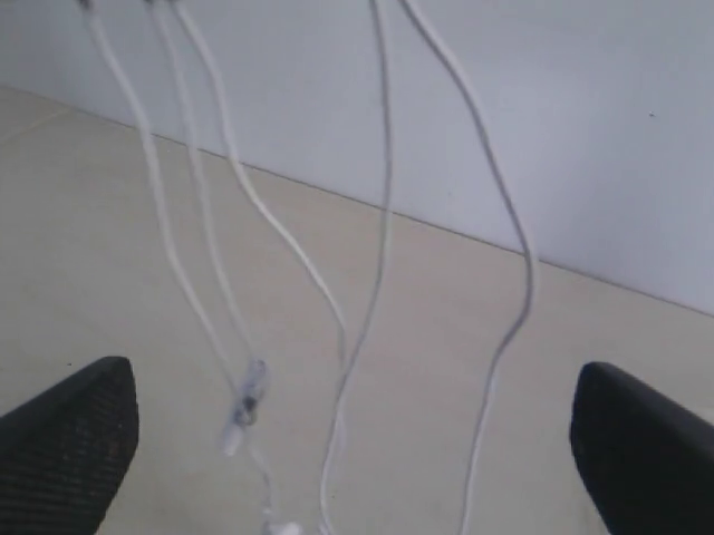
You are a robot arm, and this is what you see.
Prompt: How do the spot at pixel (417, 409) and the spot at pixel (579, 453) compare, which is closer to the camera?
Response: spot at pixel (579, 453)

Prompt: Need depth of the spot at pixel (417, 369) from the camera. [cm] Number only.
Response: 45.1

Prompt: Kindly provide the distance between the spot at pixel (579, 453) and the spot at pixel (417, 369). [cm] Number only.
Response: 33.9

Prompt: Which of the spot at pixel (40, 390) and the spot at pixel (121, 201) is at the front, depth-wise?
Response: spot at pixel (40, 390)

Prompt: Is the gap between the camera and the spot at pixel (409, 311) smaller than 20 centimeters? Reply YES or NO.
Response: NO

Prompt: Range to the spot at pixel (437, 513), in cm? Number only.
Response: 36.2

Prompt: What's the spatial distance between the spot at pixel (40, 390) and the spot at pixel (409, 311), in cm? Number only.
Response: 31.3

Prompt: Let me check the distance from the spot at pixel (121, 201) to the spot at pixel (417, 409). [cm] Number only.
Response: 43.7

